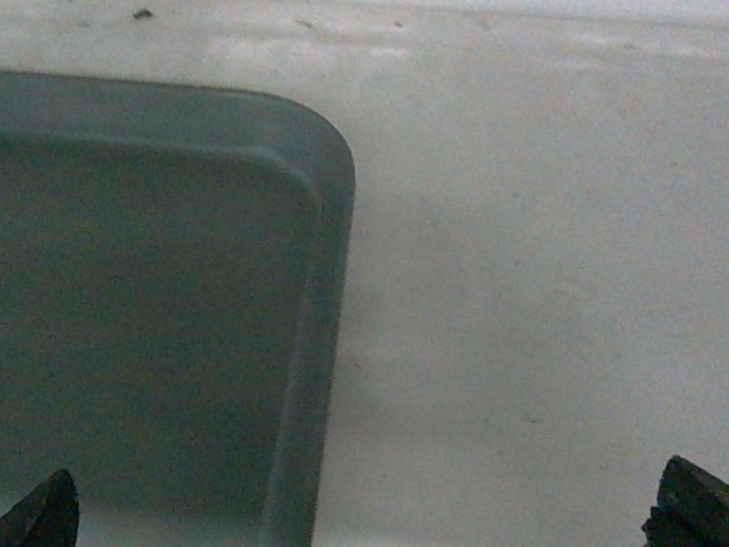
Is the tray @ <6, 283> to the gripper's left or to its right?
left
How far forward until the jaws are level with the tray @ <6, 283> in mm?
81 millimeters
